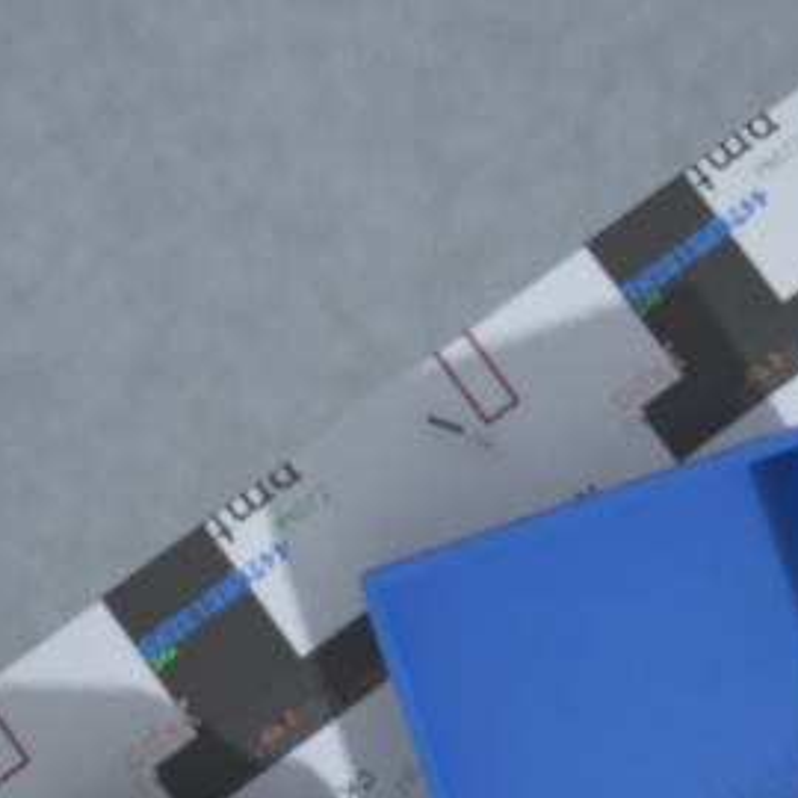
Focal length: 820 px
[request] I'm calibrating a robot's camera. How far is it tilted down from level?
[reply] approximately 83 degrees
